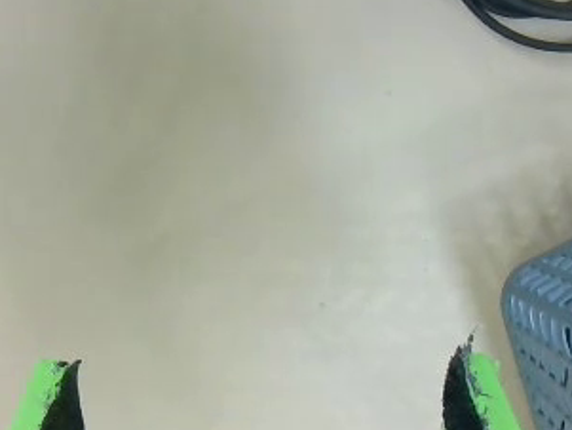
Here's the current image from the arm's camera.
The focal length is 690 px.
what depth is the surface at (217, 21) at
29.3 cm

How far is the surface at (413, 368) to the surface at (69, 130)?
19.3 cm

Estimate the camera's range to the surface at (236, 101).
29.7 cm

Find the distance between the surface at (217, 21) and the surface at (209, 16).
0.4 cm

